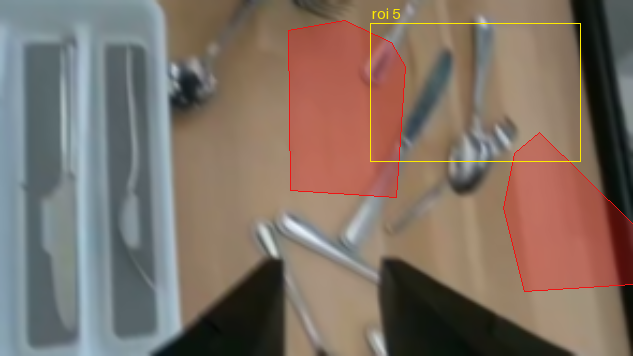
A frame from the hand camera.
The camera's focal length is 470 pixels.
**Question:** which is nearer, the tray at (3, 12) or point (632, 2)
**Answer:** the tray at (3, 12)

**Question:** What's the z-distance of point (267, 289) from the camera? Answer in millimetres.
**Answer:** 86 mm

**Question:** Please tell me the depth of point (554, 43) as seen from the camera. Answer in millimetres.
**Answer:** 505 mm

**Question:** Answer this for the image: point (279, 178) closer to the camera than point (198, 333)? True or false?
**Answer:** false

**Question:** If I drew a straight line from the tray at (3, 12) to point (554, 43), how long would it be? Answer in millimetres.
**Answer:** 501 mm

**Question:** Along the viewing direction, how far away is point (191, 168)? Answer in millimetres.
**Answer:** 377 mm

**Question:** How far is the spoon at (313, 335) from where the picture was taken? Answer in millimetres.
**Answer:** 378 mm

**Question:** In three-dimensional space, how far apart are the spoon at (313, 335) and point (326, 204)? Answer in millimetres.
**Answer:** 109 mm

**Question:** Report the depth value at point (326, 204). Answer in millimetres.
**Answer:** 403 mm

